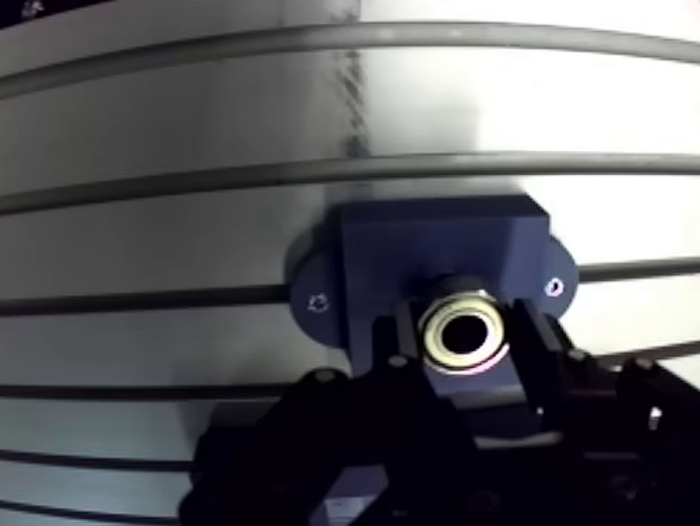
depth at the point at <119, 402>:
24.2 centimetres
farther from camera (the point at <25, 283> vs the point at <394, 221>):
the point at <25, 283>
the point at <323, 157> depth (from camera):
19.5 centimetres
